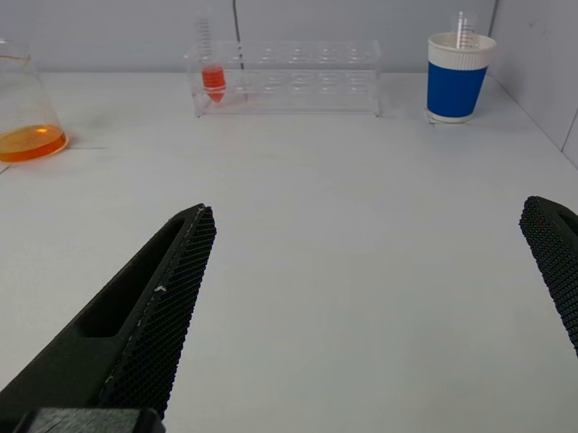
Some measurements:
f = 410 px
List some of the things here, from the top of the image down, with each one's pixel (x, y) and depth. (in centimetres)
clear plastic tube: [465, 36], 49.3 cm
clear plastic tube: [212, 74], 50.3 cm
blue and white cup: [456, 76], 45.9 cm
orange liquid: [212, 76], 50.4 cm
clear test tube rack: [262, 77], 54.0 cm

